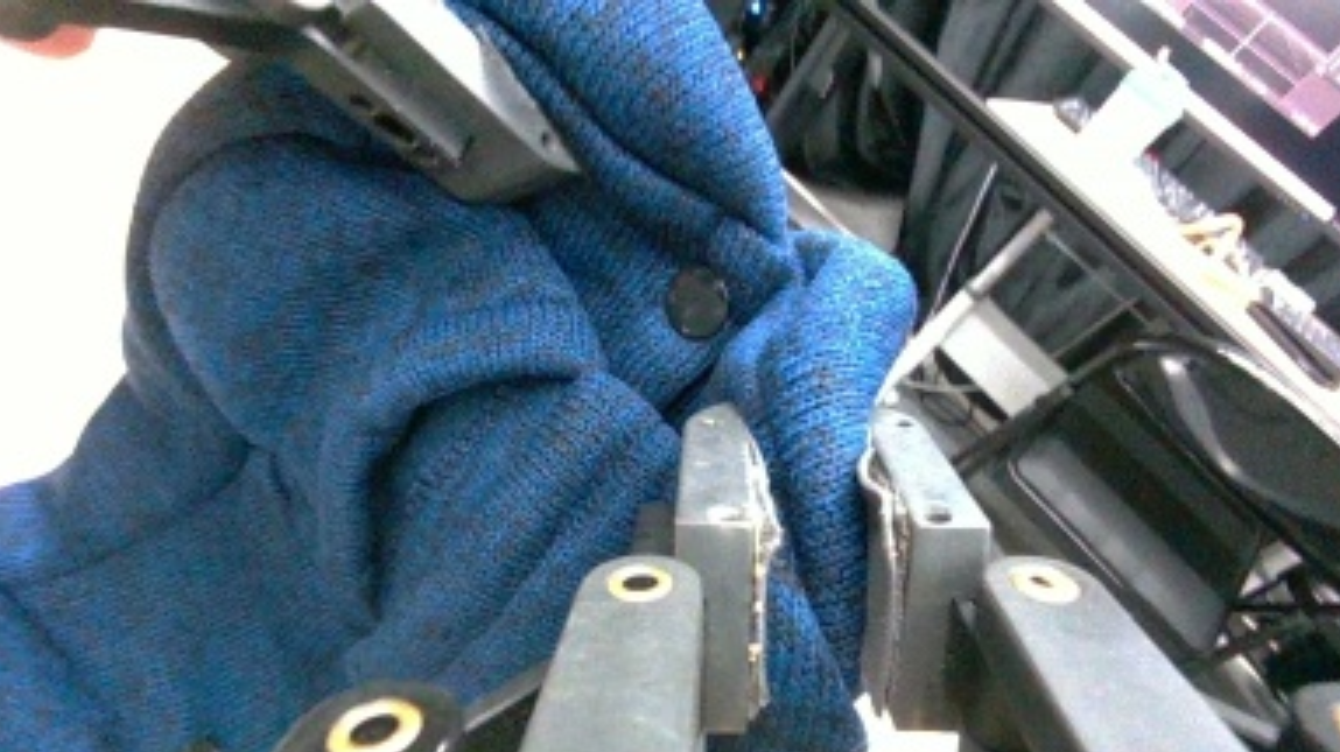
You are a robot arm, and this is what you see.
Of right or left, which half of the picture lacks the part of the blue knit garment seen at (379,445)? Right
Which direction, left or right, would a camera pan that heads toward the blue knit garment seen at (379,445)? Left
